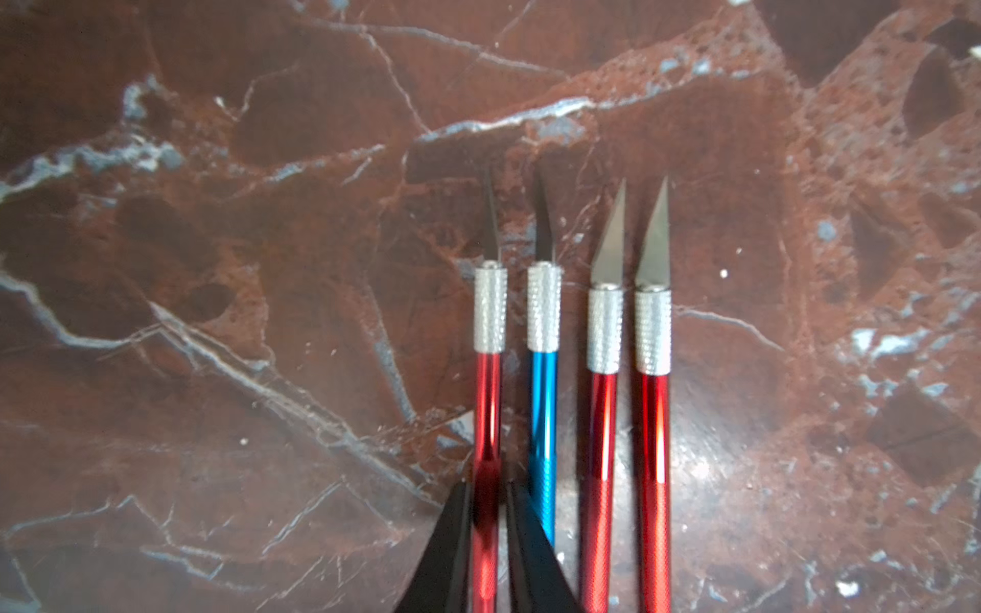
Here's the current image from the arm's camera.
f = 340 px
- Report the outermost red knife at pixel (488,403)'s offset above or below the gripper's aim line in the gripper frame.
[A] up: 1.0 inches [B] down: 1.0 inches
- [A]
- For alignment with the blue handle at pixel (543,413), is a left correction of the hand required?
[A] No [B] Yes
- [A]
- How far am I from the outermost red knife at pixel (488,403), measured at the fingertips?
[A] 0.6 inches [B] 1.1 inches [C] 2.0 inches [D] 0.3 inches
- [B]
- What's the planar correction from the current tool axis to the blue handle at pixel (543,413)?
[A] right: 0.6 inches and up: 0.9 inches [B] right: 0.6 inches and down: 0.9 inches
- [A]
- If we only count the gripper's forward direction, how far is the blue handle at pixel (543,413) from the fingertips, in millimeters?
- 6 millimeters.
